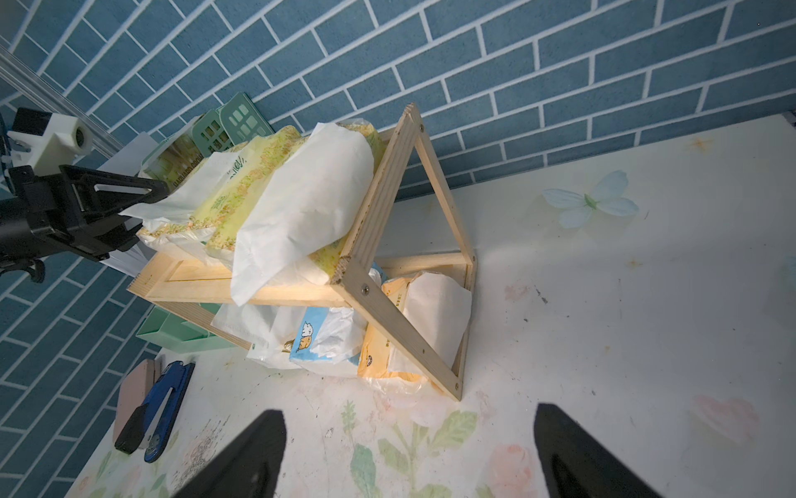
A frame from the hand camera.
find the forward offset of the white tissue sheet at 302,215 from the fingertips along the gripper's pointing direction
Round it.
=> 9cm more.
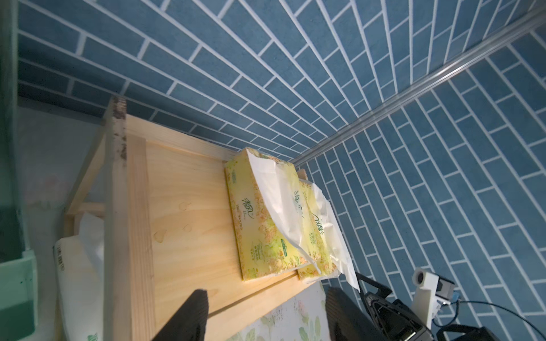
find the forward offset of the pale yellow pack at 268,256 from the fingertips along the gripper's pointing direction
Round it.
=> 6cm more.
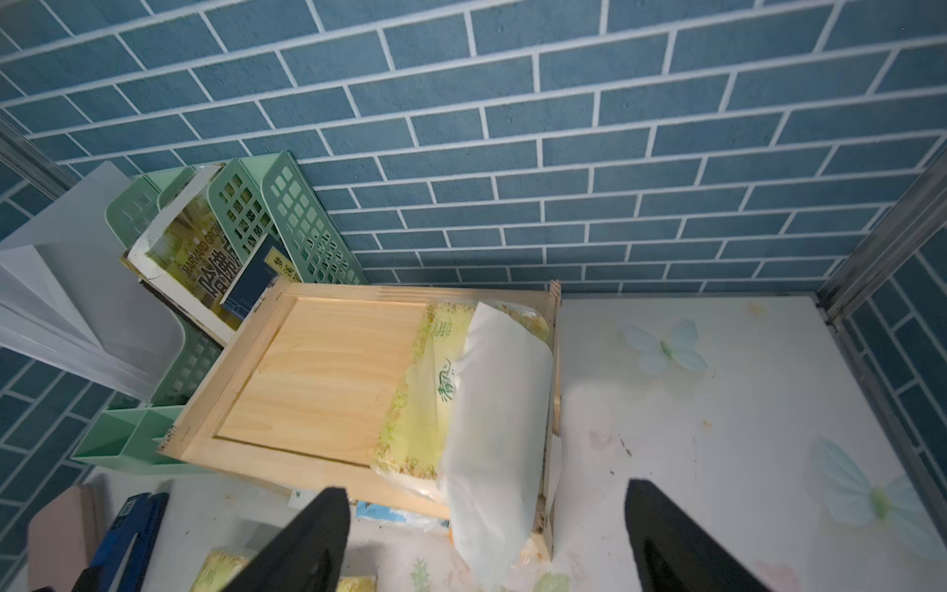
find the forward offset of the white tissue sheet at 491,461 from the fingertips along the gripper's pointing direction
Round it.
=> 7cm more.
